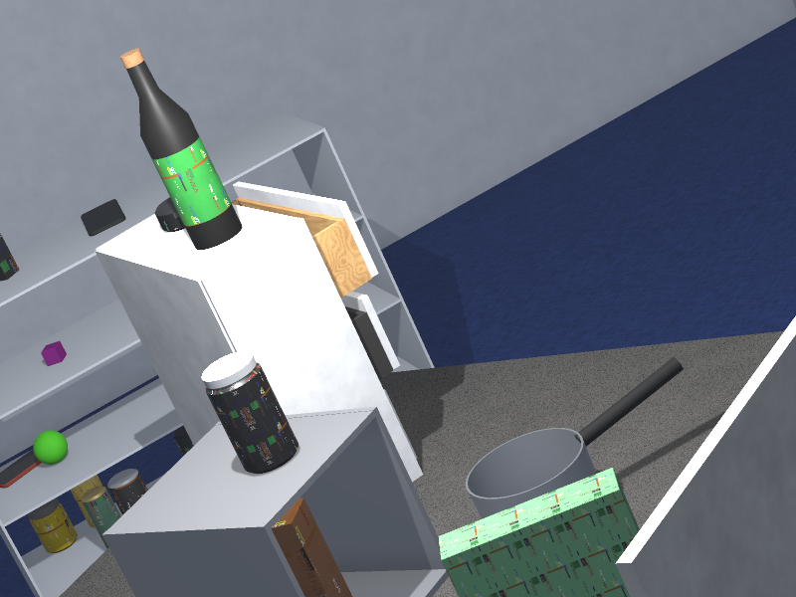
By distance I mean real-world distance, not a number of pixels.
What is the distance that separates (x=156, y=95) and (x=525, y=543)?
0.899m

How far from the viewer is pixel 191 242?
315.1cm

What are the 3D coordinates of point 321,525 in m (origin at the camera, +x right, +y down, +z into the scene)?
(-0.105, 0.315, 2.951)

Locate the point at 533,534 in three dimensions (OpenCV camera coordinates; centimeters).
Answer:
(16.3, 28.3, 255.0)

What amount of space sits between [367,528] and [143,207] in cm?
135.8

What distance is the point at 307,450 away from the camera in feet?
9.016

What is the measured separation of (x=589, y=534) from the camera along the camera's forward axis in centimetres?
255.2

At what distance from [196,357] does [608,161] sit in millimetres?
3192

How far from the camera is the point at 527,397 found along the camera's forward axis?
3.271m

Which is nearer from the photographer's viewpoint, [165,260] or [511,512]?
[511,512]

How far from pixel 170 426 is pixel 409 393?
0.770 meters

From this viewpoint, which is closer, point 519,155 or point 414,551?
point 414,551

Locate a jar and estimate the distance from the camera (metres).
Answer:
(250, 412), 2.701 metres

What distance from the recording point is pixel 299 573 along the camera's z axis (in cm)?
280.8

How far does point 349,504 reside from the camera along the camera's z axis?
2.898 m

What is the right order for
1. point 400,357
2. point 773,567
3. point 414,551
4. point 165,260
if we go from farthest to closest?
point 400,357
point 165,260
point 414,551
point 773,567

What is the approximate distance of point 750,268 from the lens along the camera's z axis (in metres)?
5.102

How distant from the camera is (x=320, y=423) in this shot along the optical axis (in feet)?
9.218
